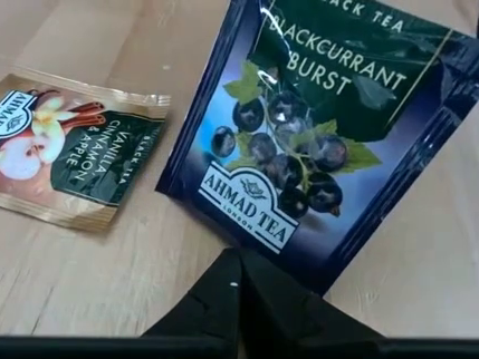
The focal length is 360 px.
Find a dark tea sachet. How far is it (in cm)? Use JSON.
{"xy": [344, 84], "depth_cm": 8.5}
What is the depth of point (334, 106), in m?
0.09
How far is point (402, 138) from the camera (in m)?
0.08
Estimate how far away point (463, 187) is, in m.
0.12
